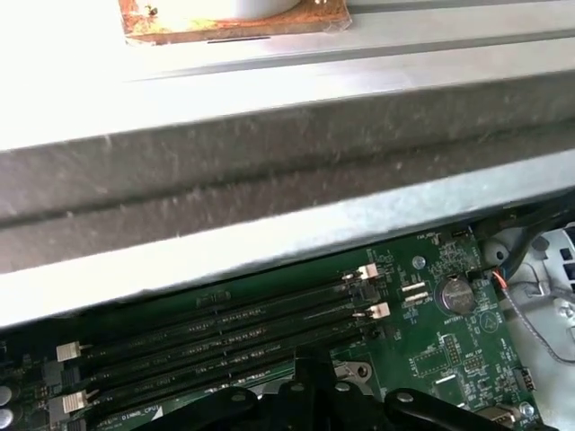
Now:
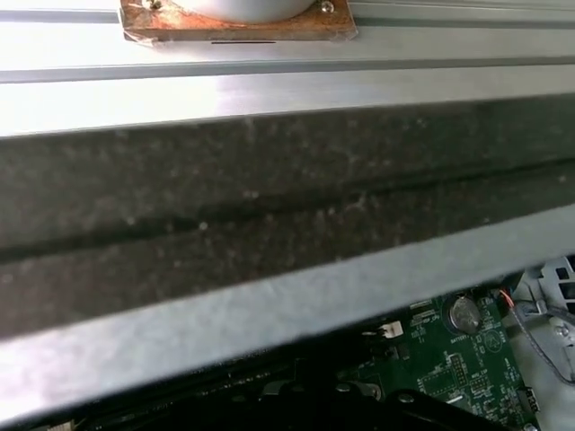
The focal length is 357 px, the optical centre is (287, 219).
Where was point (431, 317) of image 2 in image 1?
[424, 299]
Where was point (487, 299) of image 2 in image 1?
[482, 281]
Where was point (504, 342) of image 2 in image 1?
[500, 323]
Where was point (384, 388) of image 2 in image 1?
[376, 368]
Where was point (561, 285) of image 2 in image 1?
[565, 265]
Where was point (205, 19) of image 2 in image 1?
[199, 20]
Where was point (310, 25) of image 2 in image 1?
[303, 18]
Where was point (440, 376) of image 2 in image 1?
[433, 356]
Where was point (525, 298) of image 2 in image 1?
[528, 280]
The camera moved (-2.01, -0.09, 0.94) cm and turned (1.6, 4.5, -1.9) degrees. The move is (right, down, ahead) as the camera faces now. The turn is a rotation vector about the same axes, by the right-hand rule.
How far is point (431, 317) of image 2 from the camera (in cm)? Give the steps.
Same point in image 1: (424, 299)
Lens distortion: small
Without the rotation = (424, 299) rotated by (-1.6, -4.5, 1.9) degrees = (391, 311)
Parallax in x = 391 − 431 = -40 px
Pixels from centre = 391 − 287 = 104 px
Depth = (focal length × move right − pixels from centre × move ahead) / parallax = (357 × (-2.01) − 104 × 0.94) / (-40) = (-717.57 − 97.76) / (-40) = -815.33 / (-40) = 20.4 cm
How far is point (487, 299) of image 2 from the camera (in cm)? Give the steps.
Same point in image 1: (482, 281)
Lens distortion: small
Without the rotation = (482, 281) rotated by (-1.6, -4.5, 1.9) degrees = (446, 295)
Parallax in x = 446 − 487 = -41 px
Pixels from centre = 446 − 287 = 159 px
Depth = (focal length × move right − pixels from centre × move ahead) / parallax = (357 × (-2.01) − 159 × 0.94) / (-41) = (-717.57 − 149.46) / (-41) = -867.03 / (-41) = 21.1 cm
